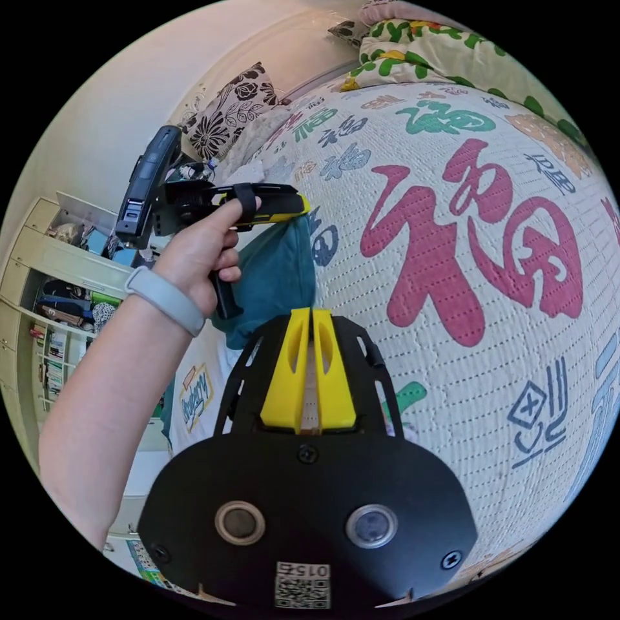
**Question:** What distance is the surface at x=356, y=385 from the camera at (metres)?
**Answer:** roughly 0.070 m

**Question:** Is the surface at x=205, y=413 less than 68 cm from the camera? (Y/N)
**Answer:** Y

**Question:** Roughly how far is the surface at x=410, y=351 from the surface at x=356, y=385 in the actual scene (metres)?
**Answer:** roughly 0.075 m

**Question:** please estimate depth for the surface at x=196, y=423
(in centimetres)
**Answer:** roughly 31.0 cm

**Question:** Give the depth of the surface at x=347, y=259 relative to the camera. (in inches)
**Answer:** roughly 6.9 in

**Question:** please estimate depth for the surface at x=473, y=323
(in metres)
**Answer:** roughly 0.096 m

